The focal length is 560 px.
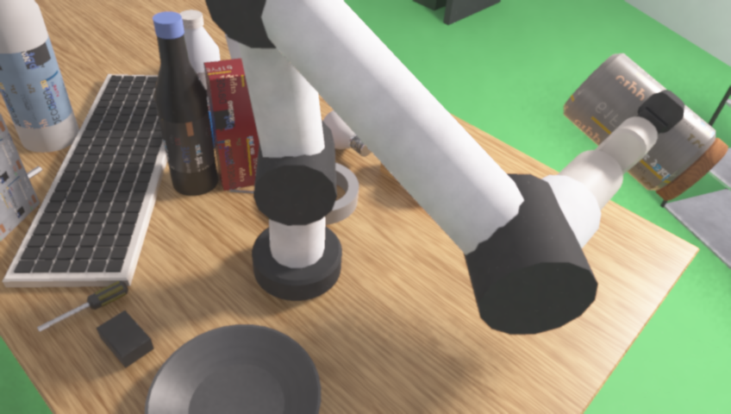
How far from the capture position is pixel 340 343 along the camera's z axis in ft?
1.937

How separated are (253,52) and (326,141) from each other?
13.4cm

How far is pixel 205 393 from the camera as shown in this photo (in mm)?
534

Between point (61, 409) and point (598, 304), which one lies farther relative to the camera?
point (598, 304)

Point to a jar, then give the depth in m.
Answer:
(621,102), 0.530 m

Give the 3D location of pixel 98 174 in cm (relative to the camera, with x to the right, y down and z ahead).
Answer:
(-34.7, -4.2, 73.1)

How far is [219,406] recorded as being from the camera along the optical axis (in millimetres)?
526

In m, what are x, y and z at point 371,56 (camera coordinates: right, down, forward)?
(0.004, -0.105, 0.390)

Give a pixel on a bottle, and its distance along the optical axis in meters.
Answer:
(183,111), 0.651 meters

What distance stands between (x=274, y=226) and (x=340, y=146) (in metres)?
0.256

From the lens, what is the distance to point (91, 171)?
0.735 meters

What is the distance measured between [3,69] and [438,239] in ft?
1.905

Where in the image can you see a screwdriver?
[93, 302]

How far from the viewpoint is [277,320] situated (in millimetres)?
606

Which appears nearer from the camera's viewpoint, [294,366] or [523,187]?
[523,187]

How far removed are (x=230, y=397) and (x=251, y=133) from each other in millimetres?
322

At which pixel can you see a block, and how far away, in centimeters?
(125, 338), 55.2 centimeters

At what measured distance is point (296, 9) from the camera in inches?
15.53

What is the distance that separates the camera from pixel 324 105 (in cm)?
92.0

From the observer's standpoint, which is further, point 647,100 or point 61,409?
point 61,409

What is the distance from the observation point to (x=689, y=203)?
189.7 cm
